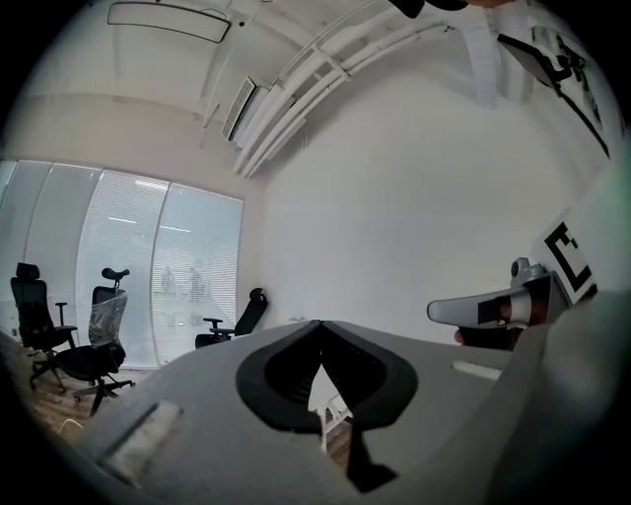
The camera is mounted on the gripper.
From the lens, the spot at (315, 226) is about 119.9 centimeters away.
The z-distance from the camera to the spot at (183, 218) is 142.1 centimeters.
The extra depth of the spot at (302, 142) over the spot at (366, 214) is 69.6 centimeters.
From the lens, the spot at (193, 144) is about 147.5 centimeters away.
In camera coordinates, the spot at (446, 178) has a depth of 55.1 centimeters.
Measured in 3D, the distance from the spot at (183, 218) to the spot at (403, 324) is 229.6 centimeters.
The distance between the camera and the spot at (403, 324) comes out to 63.3 centimeters.
